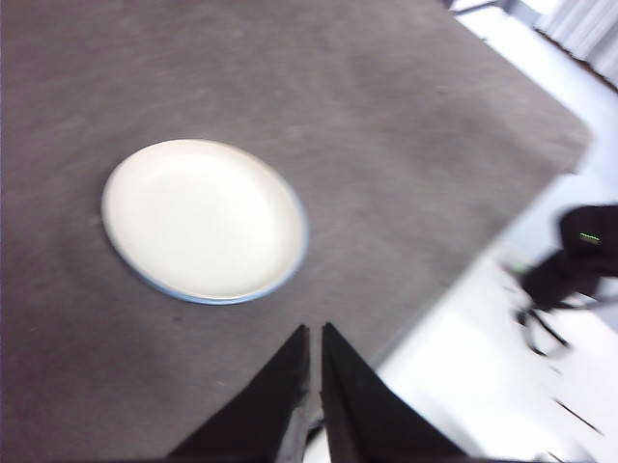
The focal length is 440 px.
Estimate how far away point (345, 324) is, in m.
0.48
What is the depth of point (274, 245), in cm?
49.5
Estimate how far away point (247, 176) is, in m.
0.54
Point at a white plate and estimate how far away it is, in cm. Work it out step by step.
Location: (200, 216)
Edge pixels: (103, 221), (304, 221)
Span in pixels = 304 - 103 = 201 px
Physical span ≈ 21.5 cm
Distance = focal length · physical span / span in pixels = 440 · 21.5 / 201 = 47.1 cm
